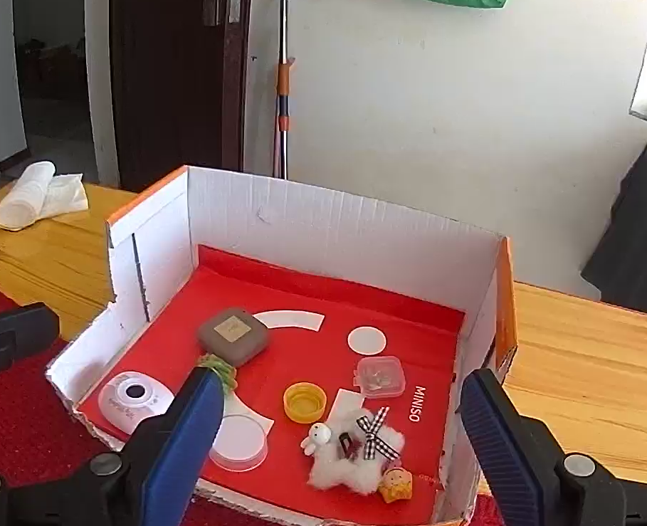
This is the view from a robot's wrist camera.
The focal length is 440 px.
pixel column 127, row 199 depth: 54 cm
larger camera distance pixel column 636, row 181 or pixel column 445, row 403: pixel column 636, row 181
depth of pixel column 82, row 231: 47 cm
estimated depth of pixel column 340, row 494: 25 cm
